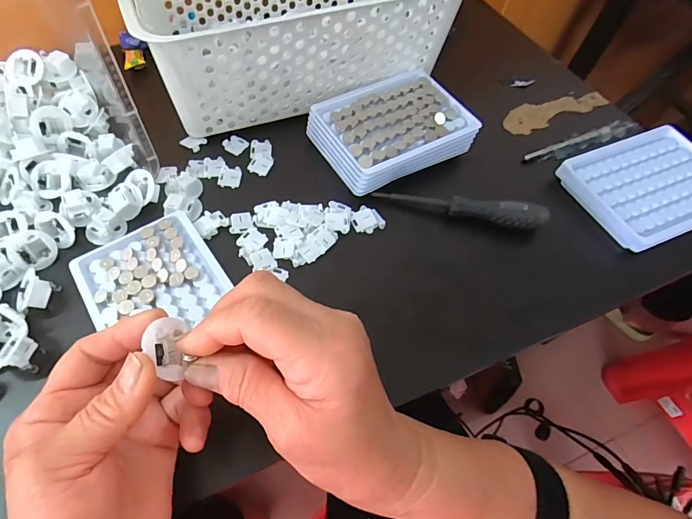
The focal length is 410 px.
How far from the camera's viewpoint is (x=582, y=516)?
0.814ft

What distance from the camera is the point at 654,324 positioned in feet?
3.71

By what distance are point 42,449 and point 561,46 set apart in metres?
0.99

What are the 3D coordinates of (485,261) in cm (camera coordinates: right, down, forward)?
(11.4, 0.1, 35.7)

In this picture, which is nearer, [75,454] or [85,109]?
[75,454]

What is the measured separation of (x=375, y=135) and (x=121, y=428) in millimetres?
298

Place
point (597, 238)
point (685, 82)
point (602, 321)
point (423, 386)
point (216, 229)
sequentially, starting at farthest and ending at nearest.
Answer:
point (602, 321) > point (685, 82) > point (597, 238) > point (216, 229) > point (423, 386)

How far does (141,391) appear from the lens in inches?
7.18

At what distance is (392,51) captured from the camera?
1.296 ft

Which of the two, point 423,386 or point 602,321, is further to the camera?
point 602,321

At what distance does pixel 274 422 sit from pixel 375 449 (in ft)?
0.15

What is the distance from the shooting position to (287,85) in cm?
37.9

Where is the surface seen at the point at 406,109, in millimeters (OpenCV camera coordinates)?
(54, -140, 390)

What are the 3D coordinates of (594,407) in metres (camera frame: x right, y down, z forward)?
(0.637, 0.384, 1.144)

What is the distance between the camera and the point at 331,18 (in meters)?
0.34

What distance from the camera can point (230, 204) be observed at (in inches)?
13.92

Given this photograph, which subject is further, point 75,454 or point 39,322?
point 39,322

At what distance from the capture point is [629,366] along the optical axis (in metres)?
1.32

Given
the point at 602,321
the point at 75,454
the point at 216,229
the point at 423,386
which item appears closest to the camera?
the point at 75,454

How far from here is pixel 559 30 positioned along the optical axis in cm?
82.0

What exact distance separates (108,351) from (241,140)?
0.26 metres

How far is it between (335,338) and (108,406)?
110 mm

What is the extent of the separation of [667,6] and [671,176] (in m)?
0.46
